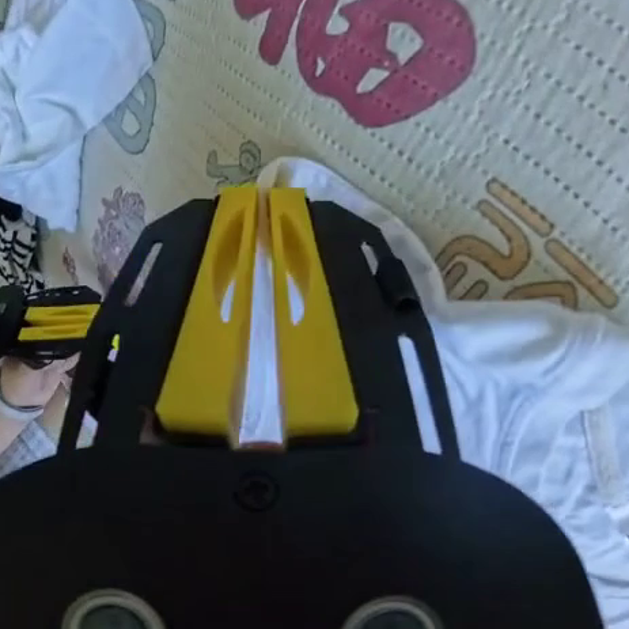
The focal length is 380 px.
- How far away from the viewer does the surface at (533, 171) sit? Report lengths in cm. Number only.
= 8.9
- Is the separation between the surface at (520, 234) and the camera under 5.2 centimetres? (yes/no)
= No
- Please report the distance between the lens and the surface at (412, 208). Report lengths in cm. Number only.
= 11.3
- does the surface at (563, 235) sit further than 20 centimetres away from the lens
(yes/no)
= No
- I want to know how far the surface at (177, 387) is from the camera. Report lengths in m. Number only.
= 0.068
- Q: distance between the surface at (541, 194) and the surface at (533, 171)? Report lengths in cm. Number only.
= 0.7
